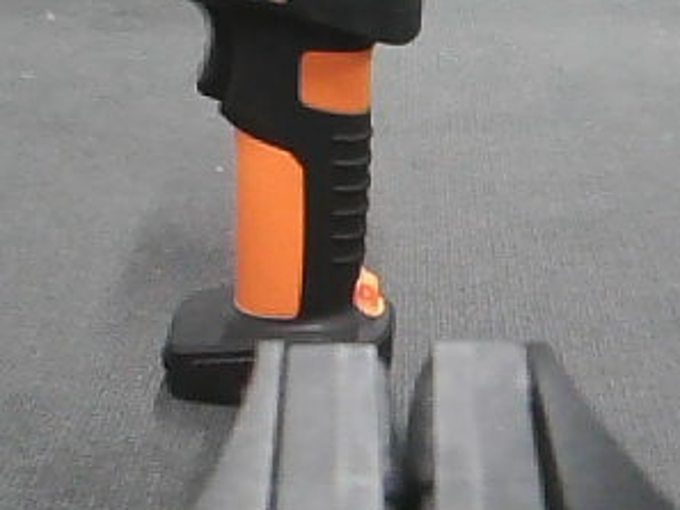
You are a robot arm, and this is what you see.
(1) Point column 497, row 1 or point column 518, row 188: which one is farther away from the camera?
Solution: point column 497, row 1
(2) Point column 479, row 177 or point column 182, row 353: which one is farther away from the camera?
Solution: point column 479, row 177
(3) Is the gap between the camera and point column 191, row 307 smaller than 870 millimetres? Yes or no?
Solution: yes
